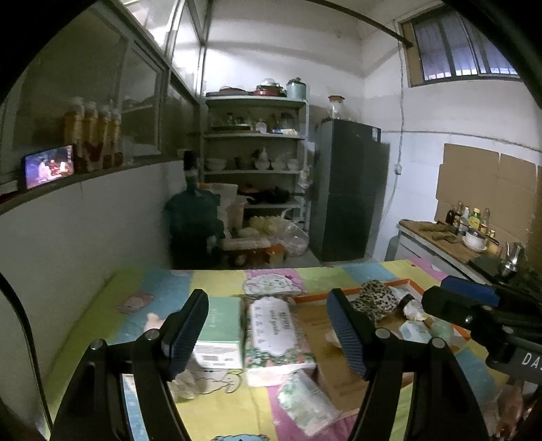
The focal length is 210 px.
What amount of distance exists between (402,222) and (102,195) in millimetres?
1509

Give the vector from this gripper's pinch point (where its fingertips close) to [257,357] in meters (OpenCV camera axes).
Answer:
(-0.013, 0.107, 0.086)

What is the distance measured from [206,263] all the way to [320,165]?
5.185 ft

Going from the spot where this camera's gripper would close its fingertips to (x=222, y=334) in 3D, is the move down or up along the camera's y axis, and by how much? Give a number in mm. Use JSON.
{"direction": "down", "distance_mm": 87}

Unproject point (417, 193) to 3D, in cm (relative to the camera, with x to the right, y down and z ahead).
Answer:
(135.7, -39.5, 152.4)

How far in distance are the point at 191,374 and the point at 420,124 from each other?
219.3 cm

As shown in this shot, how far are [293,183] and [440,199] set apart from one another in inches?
59.46

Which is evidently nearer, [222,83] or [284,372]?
[284,372]

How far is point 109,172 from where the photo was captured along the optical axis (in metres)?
0.44

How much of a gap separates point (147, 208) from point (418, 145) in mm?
2096

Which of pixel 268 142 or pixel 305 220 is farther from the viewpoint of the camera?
pixel 305 220

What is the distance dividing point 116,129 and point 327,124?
5.930ft

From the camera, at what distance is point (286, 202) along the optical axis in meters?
2.12

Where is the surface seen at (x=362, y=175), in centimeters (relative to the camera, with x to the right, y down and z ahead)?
(93.6, -61.5, 186.2)

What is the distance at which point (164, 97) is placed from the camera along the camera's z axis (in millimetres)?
896

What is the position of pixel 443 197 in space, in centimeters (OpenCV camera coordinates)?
(138.9, -31.6, 119.8)

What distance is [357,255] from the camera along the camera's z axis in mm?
2268

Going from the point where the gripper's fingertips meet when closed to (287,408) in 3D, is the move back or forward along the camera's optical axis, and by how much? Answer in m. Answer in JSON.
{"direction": "forward", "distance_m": 0.050}

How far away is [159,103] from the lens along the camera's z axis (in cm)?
89.1

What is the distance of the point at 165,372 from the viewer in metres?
0.06

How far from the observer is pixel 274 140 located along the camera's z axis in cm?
201.8

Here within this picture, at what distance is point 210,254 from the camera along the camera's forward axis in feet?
3.35

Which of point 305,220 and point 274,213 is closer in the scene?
point 274,213

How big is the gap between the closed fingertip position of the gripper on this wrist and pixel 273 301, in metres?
0.19

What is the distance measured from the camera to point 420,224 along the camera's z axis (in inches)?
43.85
